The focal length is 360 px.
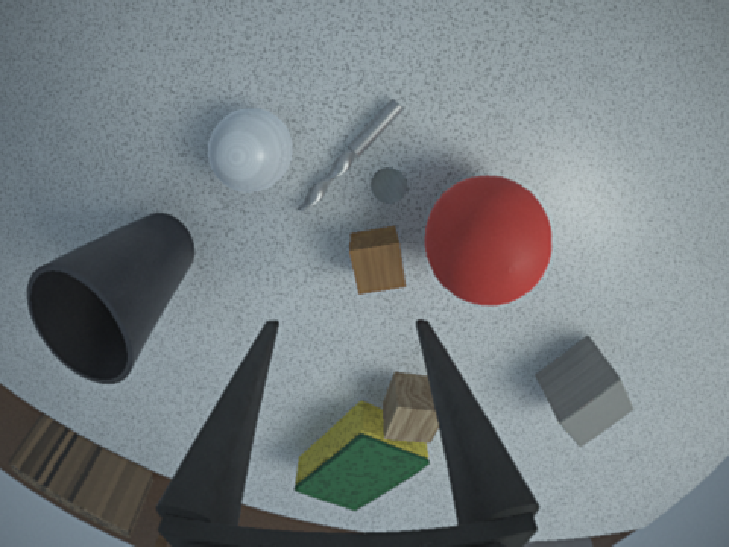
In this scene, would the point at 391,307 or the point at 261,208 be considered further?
the point at 391,307

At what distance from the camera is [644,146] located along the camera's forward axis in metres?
0.183

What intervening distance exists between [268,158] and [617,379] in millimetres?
257

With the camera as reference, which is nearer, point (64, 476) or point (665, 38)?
point (665, 38)

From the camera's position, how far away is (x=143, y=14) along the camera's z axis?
0.146m

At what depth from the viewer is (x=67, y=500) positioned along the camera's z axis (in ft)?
4.057

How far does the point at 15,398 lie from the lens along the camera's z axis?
1514 millimetres

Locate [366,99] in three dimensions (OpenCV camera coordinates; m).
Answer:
(0.002, -0.092, 0.177)

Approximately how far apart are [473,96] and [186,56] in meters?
0.161

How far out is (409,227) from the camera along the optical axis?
21.0 centimetres

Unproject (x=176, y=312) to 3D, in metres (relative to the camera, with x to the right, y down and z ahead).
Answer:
(-0.135, 0.028, 0.237)

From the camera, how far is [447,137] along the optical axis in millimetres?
187

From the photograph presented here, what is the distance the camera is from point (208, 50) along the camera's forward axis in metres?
0.161

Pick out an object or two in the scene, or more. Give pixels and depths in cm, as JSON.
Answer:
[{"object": "coin", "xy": [389, 184], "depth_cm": 19.7}, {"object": "ball", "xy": [488, 240], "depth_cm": 14.7}, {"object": "cube", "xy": [377, 260], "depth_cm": 19.1}, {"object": "sponge", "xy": [357, 461], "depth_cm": 25.2}, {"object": "cup", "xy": [125, 284], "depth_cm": 13.3}]

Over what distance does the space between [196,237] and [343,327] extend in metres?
0.113

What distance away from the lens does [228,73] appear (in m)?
0.168

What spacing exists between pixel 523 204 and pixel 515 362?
0.156 meters

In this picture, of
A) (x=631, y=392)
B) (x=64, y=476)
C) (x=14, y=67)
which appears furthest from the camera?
(x=64, y=476)
